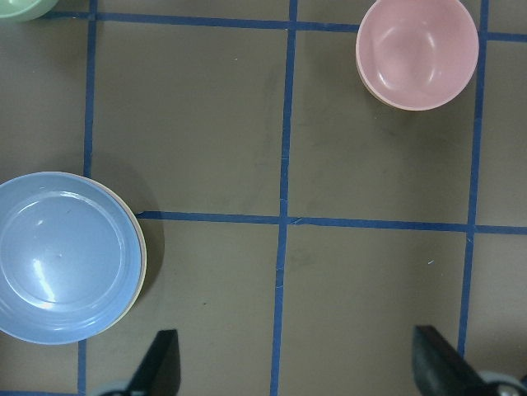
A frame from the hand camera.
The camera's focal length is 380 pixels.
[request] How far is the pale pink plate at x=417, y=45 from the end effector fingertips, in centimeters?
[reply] 42.4
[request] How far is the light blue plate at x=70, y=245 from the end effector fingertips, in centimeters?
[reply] 40.0
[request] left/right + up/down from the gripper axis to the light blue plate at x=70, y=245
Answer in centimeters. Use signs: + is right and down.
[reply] [-25.3, 3.5]
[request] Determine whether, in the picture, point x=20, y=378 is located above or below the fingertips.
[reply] below
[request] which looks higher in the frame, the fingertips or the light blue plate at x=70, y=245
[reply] the light blue plate at x=70, y=245
